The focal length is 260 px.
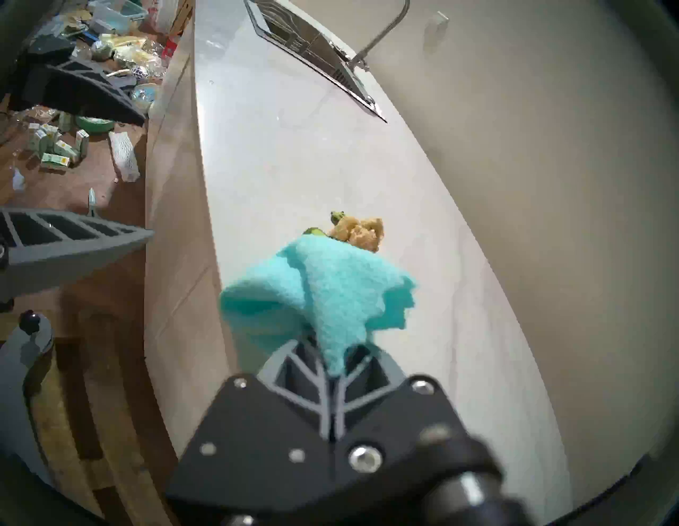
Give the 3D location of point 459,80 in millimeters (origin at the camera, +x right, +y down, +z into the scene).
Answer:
(513, -746, 957)

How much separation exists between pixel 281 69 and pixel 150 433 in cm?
92.1

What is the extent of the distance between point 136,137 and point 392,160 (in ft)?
4.092

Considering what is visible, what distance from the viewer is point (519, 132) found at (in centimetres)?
82.9

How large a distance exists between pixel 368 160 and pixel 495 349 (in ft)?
1.402

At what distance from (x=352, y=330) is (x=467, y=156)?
110.7 centimetres

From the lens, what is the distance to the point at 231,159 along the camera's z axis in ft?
0.719

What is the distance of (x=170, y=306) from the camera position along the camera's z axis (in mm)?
495

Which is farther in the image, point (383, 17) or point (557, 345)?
point (383, 17)

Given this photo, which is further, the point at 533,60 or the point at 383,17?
the point at 383,17

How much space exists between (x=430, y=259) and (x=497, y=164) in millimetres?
729

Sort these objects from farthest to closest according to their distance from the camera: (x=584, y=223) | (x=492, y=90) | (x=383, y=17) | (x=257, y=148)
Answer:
(x=383, y=17) → (x=492, y=90) → (x=584, y=223) → (x=257, y=148)

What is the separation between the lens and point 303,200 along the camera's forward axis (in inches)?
10.43

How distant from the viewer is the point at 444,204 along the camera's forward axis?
725 mm

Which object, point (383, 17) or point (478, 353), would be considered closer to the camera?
point (478, 353)

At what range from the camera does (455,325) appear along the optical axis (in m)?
0.380

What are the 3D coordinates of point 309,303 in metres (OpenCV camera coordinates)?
(-0.010, 0.017, 0.100)

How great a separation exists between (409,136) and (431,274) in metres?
0.667

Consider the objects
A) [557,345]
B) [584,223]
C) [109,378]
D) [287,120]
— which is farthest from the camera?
[557,345]

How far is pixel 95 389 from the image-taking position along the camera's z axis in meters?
0.540

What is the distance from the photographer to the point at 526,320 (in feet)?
2.758

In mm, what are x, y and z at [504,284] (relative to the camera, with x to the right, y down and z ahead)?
(618, 90, 894)

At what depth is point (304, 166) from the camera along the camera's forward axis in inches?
11.75
